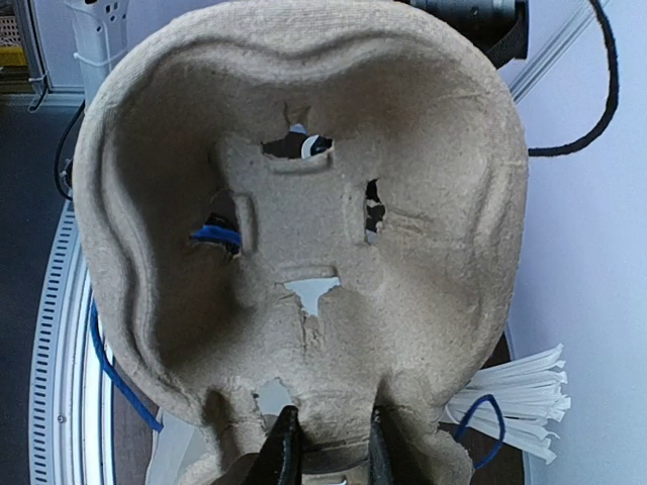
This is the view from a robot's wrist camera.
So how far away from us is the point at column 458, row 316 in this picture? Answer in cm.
About 8.2 cm
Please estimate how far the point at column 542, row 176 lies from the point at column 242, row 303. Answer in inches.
About 27.7 in
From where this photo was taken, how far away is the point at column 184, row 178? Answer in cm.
About 8.4 cm
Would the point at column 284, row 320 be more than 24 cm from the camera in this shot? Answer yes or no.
No
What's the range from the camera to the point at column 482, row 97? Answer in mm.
About 61 mm
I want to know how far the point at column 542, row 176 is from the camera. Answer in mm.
About 606 mm
